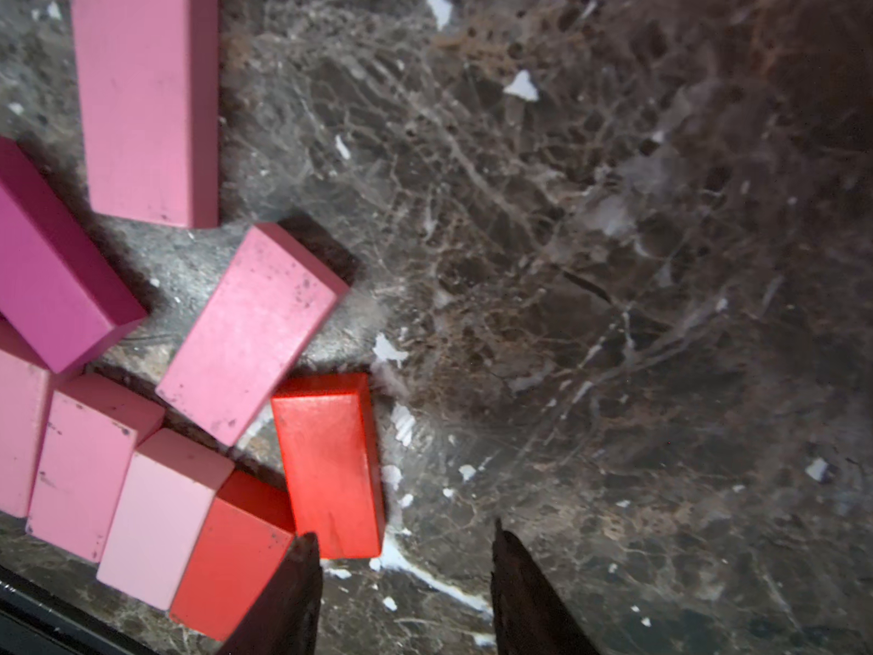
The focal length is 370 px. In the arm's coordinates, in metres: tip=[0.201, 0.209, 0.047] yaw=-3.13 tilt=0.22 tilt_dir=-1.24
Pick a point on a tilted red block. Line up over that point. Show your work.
Tilted red block: pixel (331, 462)
Where the gripper would land: (413, 459)
Offset right in the picture ≈ -0.026 m
Offset up in the picture ≈ 0.006 m
Picture right, in the arm's axes = (cos(yaw), sin(yaw)) = (cos(-3.13), sin(-3.13)) = (-1.000, -0.012)
Picture up, in the arm's axes = (-sin(yaw), cos(yaw)) = (0.012, -1.000)
Move = offset right × picture right + offset up × picture up = -0.026 × (-1.000, -0.012) + 0.006 × (0.012, -1.000) = (0.026, -0.006) m
Target = tip + move = (0.201, 0.209) + (0.026, -0.006) = (0.227, 0.203) m
Length of the move = √(0.026² + (-0.006)²) = 0.027 m
Already lined up (within 0.02 m)? 0.027 ≥ 0.02, so no
